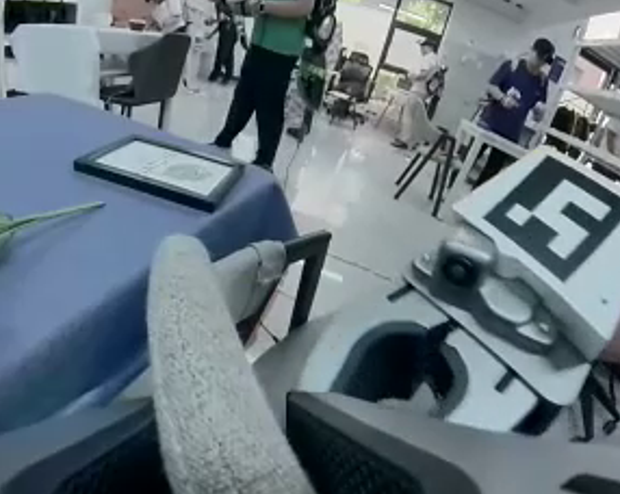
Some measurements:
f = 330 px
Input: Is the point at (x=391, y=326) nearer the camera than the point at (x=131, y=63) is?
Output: yes
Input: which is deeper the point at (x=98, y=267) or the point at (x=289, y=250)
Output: the point at (x=289, y=250)
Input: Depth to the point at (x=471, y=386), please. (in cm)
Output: 13.4 cm
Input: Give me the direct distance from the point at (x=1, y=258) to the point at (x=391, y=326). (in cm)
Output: 29.7 cm
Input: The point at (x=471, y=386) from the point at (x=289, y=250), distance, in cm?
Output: 30.6 cm
